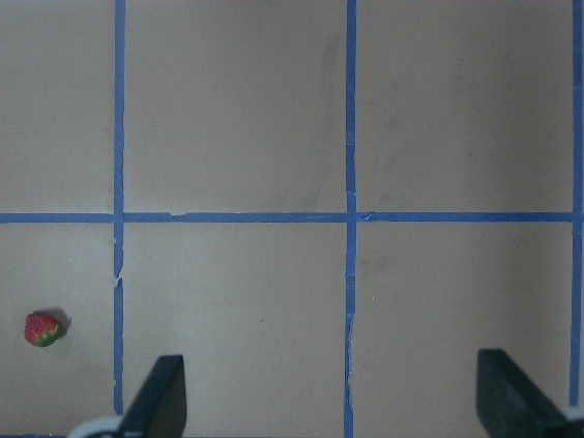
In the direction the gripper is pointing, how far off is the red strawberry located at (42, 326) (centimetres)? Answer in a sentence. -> Depth-wise, along the approach, the red strawberry located at (42, 326) lies in front of the fingers by 31.3 centimetres.
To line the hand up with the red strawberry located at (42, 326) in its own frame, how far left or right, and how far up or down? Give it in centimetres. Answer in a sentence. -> The in-plane displacement from the gripper axis to the red strawberry located at (42, 326) amounts to 26.7 centimetres to the left and 11.3 centimetres down.
